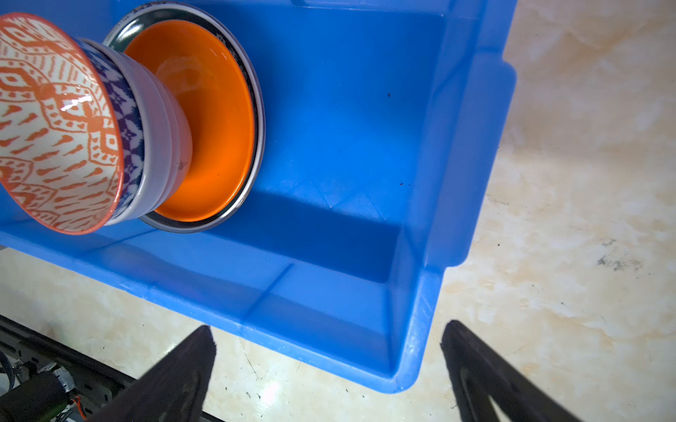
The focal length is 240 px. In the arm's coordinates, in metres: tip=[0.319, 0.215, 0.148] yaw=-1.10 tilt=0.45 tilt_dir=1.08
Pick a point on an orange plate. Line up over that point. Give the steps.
Orange plate: pixel (177, 49)
Where the gripper would land: (364, 242)
Gap right in the picture ≈ -0.154 m
Gap up in the picture ≈ 0.159 m
Picture right, in the arm's axes = (cos(yaw), sin(yaw)) = (cos(-1.10), sin(-1.10)) = (0.454, -0.891)
Picture up, in the arm's axes = (-sin(yaw), cos(yaw)) = (0.891, 0.454)
Move = gap right · picture right + gap up · picture up = -0.154 · (0.454, -0.891) + 0.159 · (0.891, 0.454) = (0.072, 0.209) m
Goal = tip + move = (0.319, 0.215) + (0.072, 0.209) = (0.391, 0.424) m
Distance to move = √(0.072² + 0.209²) = 0.221 m
Lined up already (within 0.02 m)? 0.221 ≥ 0.02, so no
